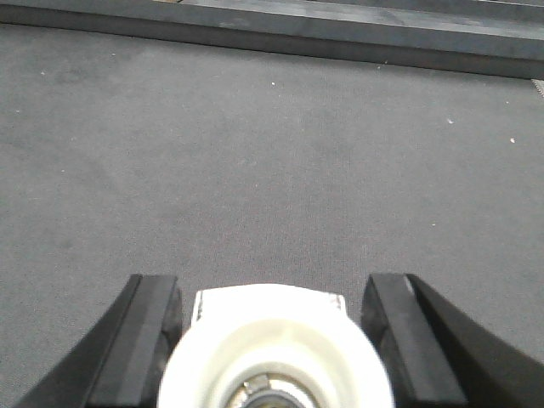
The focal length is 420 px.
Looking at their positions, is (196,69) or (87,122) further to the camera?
(196,69)

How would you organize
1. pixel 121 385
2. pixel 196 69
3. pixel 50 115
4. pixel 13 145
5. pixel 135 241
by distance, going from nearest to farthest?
pixel 121 385 < pixel 135 241 < pixel 13 145 < pixel 50 115 < pixel 196 69

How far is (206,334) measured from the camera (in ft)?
0.29

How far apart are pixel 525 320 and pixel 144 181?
480mm

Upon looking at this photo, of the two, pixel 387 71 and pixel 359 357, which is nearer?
pixel 359 357

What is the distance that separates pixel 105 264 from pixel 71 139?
250 millimetres

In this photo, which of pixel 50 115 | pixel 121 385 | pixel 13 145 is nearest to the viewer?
pixel 121 385

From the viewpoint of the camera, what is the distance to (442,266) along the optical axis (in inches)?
19.31

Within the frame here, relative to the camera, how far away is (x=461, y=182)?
1.979 ft

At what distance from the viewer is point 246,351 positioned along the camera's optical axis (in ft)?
0.31

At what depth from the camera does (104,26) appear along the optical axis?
0.88 meters

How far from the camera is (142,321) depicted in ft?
0.30

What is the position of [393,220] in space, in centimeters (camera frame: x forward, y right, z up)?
(54.0, 15.7, -3.9)

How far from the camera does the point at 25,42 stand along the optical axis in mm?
834

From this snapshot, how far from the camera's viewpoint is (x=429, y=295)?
0.10 metres

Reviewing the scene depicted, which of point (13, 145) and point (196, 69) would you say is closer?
point (13, 145)

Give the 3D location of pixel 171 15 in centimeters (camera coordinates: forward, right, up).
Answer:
(85.6, -20.2, 35.3)

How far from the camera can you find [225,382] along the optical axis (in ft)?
0.29

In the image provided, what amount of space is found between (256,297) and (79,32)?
0.94 metres

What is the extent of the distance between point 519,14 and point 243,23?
0.64 meters

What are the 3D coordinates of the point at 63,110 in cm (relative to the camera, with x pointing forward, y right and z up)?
(68.1, -33.4, 12.9)

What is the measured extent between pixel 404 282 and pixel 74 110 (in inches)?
27.21
